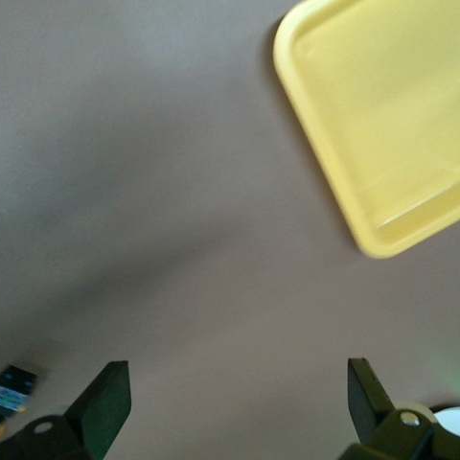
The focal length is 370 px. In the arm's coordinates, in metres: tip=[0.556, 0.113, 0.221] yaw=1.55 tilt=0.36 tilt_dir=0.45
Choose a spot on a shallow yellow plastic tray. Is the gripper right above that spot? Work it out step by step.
Shallow yellow plastic tray: at (435, 115)
Going straight down, the gripper lands at: (211, 197)
Gap right in the image: about 0.229 m
Gap up in the image: about 0.071 m
Image right, in the arm's axes = (cos(yaw), sin(yaw)) = (cos(1.55), sin(1.55)) = (0.021, 1.000)
Image up, in the arm's axes = (-sin(yaw), cos(yaw)) = (-1.000, 0.021)
Move = gap right * image right + gap up * image up = 0.229 * (0.021, 1.000) + 0.071 * (-1.000, 0.021) = (-0.066, 0.230) m
New position = tip + move = (0.556, 0.113) + (-0.066, 0.230) = (0.490, 0.343) m
Length of the move = sqrt((-0.066)^2 + 0.230^2) = 0.239 m
Lined up (within 0.02 m)? 0.239 >= 0.02, so no
